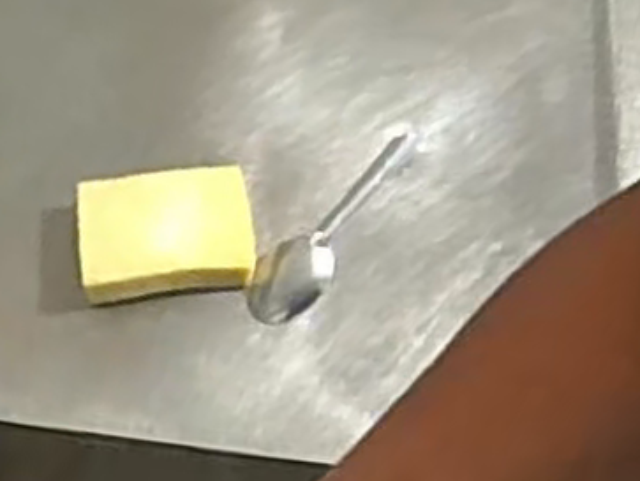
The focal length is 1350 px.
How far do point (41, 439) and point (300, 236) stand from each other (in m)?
0.20

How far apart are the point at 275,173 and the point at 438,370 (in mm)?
407

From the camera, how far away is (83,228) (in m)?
0.77

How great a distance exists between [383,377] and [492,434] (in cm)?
34.4

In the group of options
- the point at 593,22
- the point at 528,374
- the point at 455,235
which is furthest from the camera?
the point at 593,22

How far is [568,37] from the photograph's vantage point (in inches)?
36.85

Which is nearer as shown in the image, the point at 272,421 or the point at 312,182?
the point at 272,421

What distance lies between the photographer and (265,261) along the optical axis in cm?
81.8

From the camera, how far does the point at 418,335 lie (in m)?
0.81

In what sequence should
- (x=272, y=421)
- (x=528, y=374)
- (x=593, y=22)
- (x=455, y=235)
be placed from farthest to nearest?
1. (x=593, y=22)
2. (x=455, y=235)
3. (x=272, y=421)
4. (x=528, y=374)

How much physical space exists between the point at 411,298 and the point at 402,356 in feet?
0.13

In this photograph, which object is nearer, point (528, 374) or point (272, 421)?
point (528, 374)

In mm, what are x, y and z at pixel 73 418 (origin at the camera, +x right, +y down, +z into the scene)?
(-137, 99, 749)

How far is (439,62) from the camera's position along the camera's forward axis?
0.92m

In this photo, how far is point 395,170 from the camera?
2.823ft

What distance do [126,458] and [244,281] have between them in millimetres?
124

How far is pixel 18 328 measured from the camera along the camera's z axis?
784 millimetres

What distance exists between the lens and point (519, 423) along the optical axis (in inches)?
17.62

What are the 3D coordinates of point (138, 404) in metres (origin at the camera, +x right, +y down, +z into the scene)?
(-0.102, 0.092, 0.757)

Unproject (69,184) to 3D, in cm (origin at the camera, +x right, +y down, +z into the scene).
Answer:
(-15.6, -3.5, 83.7)

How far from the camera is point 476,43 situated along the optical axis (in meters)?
0.94

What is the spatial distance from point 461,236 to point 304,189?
10.3cm

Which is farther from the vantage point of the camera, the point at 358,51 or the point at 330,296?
the point at 358,51
